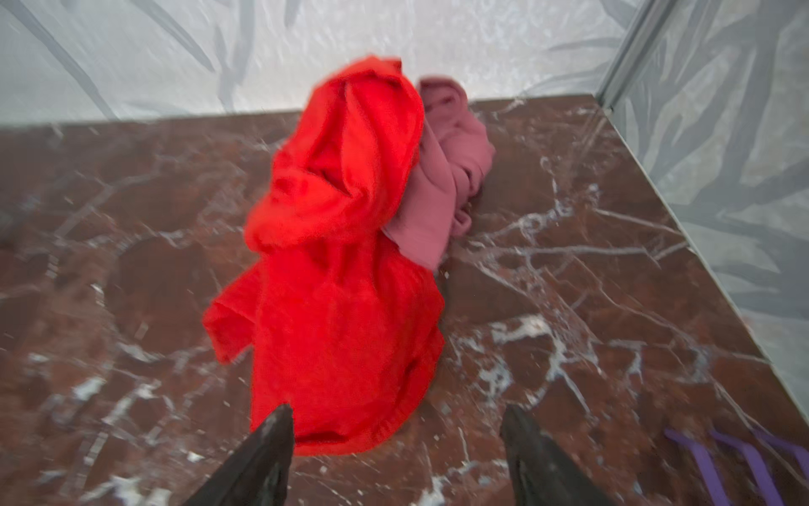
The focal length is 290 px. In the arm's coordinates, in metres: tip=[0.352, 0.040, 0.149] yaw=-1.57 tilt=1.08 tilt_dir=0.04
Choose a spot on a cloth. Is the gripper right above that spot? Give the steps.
Cloth: at (456, 152)
Where the gripper would land: (402, 444)
Offset right in the image ≈ 0.056 m
Offset up in the image ≈ 0.210 m
Image right, in the arm's axes = (cos(yaw), sin(yaw)) = (cos(-1.57), sin(-1.57)) = (0.001, -1.000)
Image up, in the arm's axes = (-sin(yaw), cos(yaw)) = (1.000, 0.001)
Move = offset right · image right + offset up · image up = 0.056 · (0.001, -1.000) + 0.210 · (1.000, 0.001) = (0.210, -0.056) m
Target = tip + move = (0.352, 0.040) + (0.210, -0.056) = (0.562, -0.016) m
Distance to move = √(0.210² + (-0.056)²) = 0.217 m
Lined up (within 0.02 m)? 0.217 ≥ 0.02, so no
